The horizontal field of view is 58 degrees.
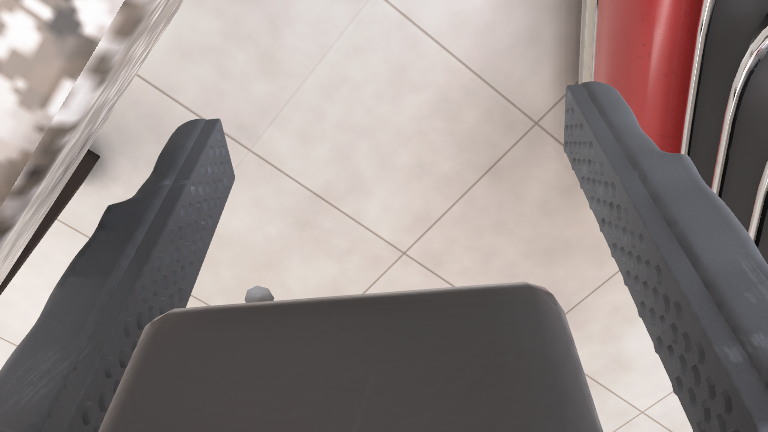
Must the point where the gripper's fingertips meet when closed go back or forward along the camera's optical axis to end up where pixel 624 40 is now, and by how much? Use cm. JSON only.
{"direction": "forward", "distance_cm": 58.8}

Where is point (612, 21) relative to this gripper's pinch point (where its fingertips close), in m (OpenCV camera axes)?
(0.253, -0.197, 0.608)

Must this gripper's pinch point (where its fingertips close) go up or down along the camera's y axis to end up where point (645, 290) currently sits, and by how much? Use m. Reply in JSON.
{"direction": "down", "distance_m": 0.032}

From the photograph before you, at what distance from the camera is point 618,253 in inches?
4.90

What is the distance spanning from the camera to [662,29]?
2.318ft

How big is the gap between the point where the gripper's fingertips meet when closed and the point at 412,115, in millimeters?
852

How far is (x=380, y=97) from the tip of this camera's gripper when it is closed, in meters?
0.84

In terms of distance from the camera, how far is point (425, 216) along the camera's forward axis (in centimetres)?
110.3

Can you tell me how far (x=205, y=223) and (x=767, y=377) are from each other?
106mm

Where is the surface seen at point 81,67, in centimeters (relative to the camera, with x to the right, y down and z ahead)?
(-3.6, -1.8, 8.3)

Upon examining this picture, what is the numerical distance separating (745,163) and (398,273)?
628 millimetres

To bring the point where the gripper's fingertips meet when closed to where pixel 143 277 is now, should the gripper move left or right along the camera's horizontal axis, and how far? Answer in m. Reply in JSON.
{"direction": "left", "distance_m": 0.042}

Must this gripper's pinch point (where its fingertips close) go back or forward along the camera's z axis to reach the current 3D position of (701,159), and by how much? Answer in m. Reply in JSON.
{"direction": "forward", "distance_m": 0.553}

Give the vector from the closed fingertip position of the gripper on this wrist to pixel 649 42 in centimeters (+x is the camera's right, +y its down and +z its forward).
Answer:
(27.3, -16.0, 55.4)

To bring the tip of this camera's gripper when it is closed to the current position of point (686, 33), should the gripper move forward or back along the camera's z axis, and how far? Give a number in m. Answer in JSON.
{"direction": "forward", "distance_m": 0.532}

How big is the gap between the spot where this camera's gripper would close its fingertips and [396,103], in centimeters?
84.4

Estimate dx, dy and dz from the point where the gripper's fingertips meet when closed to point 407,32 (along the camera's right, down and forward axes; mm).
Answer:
(30, -229, 776)

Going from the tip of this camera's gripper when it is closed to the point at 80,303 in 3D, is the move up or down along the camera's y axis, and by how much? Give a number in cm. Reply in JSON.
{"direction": "down", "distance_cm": 3.3}

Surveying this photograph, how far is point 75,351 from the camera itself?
9.8cm

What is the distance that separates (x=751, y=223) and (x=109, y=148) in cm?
85.7
